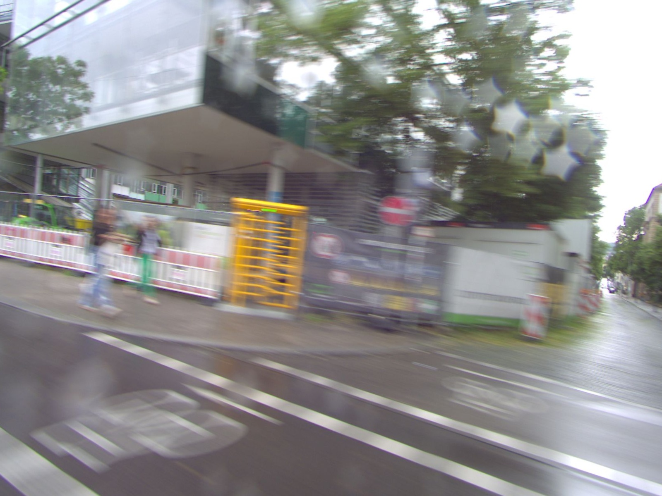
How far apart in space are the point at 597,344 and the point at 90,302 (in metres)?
12.7

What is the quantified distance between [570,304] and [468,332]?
741 cm

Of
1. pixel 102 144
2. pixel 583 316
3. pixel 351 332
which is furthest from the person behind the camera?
pixel 583 316

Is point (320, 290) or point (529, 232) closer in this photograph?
point (320, 290)

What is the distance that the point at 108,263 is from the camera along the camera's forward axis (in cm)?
678

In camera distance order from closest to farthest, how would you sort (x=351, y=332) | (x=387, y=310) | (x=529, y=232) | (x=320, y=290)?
(x=351, y=332)
(x=320, y=290)
(x=387, y=310)
(x=529, y=232)

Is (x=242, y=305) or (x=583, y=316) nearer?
(x=242, y=305)

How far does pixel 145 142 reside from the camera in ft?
49.1

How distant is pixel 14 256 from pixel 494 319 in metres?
13.5

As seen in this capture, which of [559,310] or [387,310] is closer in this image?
[387,310]

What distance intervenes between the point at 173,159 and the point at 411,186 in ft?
40.1

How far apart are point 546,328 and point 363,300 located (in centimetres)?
564

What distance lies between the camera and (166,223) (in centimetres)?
970

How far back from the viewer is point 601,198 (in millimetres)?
18892

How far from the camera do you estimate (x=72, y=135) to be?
14.7 meters

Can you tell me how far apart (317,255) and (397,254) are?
5.93 feet

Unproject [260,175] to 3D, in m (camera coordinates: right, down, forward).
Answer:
(-3.49, -3.43, 20.08)

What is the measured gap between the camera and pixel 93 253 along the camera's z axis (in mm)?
6724

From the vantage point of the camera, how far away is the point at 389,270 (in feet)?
29.7

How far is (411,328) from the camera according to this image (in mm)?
9233

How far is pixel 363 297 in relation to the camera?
9.29 metres

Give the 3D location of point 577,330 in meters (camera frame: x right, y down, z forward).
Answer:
(8.33, 2.71, 13.85)

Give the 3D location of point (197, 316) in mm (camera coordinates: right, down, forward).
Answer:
(-2525, 1253, 7680)
